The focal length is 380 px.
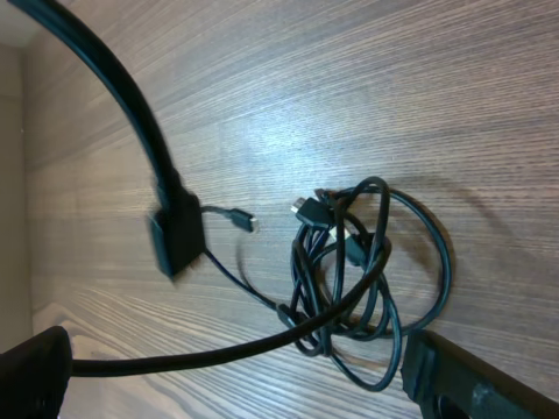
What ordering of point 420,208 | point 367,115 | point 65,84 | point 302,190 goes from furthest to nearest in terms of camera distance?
point 65,84, point 302,190, point 367,115, point 420,208

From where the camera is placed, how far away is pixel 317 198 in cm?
34.2

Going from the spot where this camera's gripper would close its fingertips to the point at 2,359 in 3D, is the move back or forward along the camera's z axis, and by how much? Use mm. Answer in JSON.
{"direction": "back", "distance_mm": 27}

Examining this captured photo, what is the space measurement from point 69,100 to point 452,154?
25.23 inches

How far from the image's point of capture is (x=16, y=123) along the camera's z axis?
2.536 feet

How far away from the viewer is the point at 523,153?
254 mm

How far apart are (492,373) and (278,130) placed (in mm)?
315

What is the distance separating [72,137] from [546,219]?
2.218 ft

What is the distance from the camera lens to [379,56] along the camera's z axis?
12.07 inches

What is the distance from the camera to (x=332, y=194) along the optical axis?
335 millimetres

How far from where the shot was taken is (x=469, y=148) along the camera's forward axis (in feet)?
0.890

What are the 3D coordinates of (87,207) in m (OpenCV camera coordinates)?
(-0.325, -0.003, 0.612)

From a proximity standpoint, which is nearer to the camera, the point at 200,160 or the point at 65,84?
the point at 200,160

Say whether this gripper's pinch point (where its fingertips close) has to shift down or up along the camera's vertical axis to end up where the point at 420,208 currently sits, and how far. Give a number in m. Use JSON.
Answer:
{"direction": "up", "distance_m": 0.035}

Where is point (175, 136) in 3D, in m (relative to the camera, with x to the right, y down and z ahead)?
(-0.131, -0.091, 0.463)

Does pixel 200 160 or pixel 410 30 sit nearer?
pixel 410 30

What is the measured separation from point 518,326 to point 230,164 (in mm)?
286

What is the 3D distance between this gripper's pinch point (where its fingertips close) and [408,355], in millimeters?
43

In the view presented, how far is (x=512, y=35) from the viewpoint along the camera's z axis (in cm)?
25.4

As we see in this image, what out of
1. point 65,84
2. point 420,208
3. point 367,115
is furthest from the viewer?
point 65,84

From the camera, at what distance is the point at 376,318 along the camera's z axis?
0.315 meters

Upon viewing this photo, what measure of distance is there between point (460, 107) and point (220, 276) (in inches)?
11.19

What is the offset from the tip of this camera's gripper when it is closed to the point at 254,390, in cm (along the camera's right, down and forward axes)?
(-1.8, 15.7, 30.3)

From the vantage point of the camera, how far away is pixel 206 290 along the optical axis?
1.436 feet

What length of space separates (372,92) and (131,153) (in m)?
0.359

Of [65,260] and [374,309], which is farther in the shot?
[65,260]

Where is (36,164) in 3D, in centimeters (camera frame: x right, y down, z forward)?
(-51.2, -9.5, 74.7)
